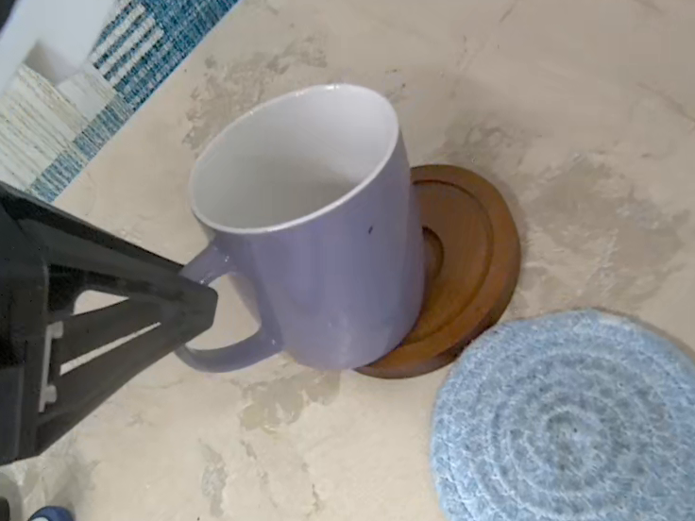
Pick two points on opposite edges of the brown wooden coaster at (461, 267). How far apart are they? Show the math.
Real size ≈ 9.9 cm
Edges: (425, 374), (478, 174)
Apparent size = sqrt((478 - 425)^2 + (374 - 174)^2) = 207 px
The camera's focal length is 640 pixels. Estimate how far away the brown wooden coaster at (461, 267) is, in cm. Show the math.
Depth = focal length * real size / apparent size = 640 * 9.9 / 207 = 30.6 cm
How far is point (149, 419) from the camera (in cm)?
36.1
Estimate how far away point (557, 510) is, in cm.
23.0
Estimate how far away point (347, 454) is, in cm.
28.9
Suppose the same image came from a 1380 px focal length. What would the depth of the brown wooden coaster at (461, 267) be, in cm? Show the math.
Depth = focal length * real size / apparent size = 1380 * 9.9 / 207 = 66.0 cm
